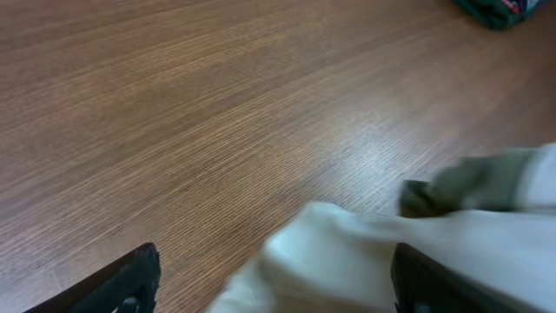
In which direction and by how much should the end effector translate sideways to align with the cloth at (317, 270) in centimetres?
right 3.1 cm

Depth estimate for the cloth at (317, 270), please. Measure in centimetres.
approx. 21.8 cm

Would the jaws have to travel up or down in the wrist-cam image to be aimed directly at the cloth at (317, 270)?
down

